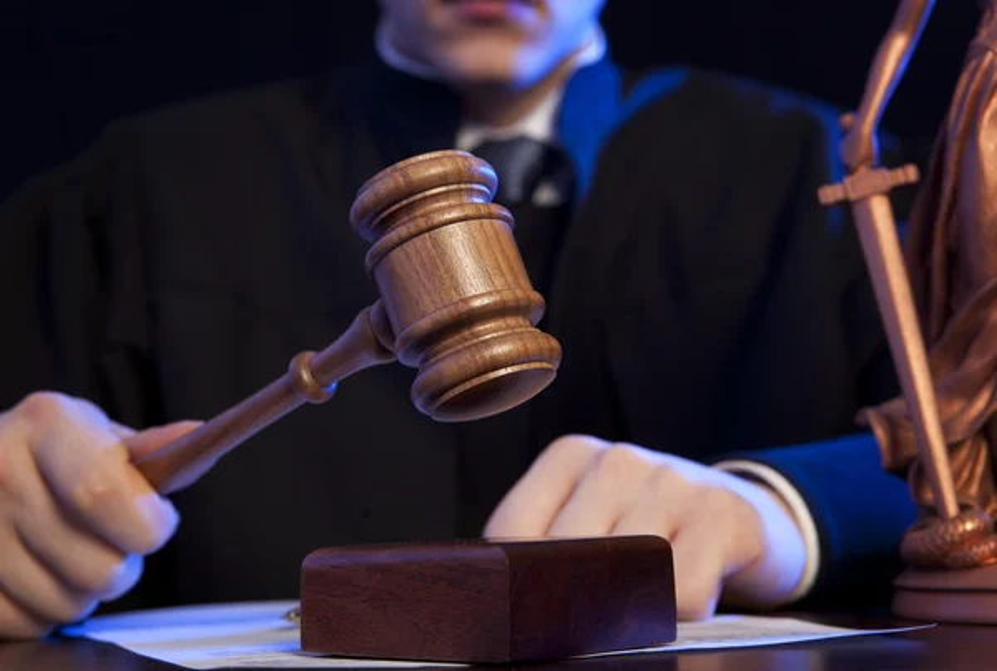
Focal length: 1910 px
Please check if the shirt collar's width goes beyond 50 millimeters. Yes.
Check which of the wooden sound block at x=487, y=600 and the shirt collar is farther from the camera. shirt collar
